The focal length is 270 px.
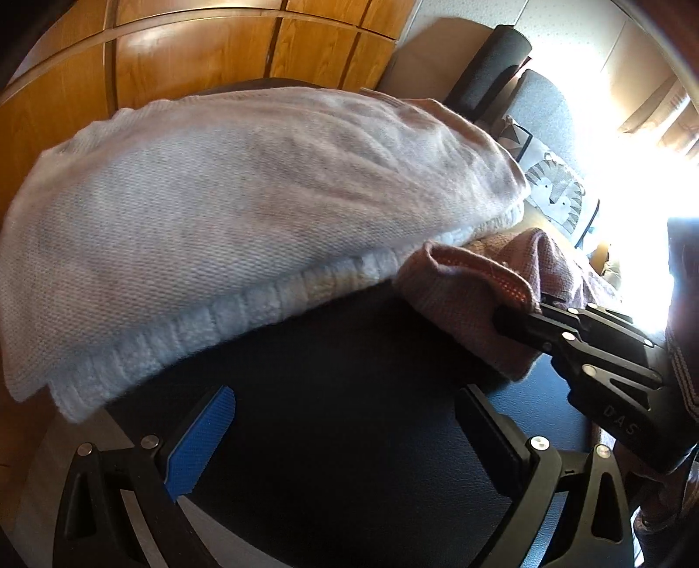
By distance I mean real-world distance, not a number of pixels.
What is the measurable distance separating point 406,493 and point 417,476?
12mm

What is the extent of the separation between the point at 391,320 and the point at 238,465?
0.133 metres

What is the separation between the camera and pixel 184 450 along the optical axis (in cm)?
6.7

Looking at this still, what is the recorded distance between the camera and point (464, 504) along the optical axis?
0.412 feet

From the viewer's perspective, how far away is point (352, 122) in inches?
6.00

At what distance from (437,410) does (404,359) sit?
41 mm

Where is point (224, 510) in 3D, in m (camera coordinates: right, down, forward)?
(-0.061, 0.107, 0.097)

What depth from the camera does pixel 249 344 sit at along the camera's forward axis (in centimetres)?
14.9

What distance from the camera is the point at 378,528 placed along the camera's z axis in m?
0.110

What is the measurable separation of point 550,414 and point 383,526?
0.182 m

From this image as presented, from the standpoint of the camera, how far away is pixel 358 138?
147 millimetres

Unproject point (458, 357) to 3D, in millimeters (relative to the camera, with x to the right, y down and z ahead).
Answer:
(84, 41, 183)

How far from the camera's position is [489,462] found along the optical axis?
0.228ft

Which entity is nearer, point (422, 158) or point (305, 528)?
point (305, 528)

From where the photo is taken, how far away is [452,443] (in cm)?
14.8

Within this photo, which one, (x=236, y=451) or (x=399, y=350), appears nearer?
(x=236, y=451)
